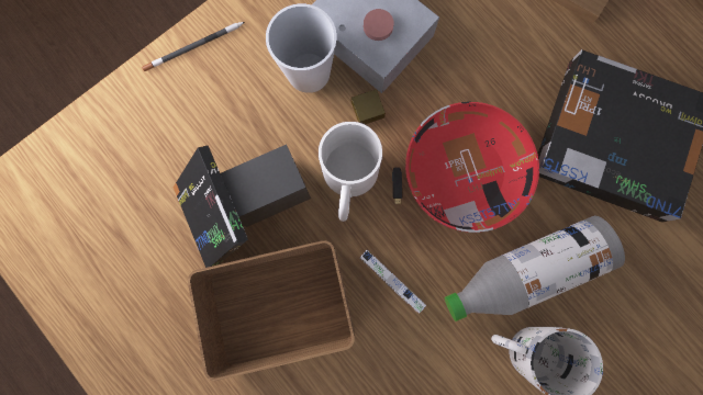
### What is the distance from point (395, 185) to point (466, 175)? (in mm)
89

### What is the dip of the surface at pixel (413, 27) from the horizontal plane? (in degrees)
0

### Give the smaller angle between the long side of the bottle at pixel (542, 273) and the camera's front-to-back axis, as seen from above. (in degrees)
68

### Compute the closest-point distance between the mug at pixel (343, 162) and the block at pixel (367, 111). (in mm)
22

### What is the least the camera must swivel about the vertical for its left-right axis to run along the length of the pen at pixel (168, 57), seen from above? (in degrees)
27

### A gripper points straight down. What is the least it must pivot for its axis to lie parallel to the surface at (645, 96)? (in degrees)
90

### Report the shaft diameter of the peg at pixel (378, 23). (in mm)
36

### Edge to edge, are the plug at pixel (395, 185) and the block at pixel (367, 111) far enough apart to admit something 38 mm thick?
Yep

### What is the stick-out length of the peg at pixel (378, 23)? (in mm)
10

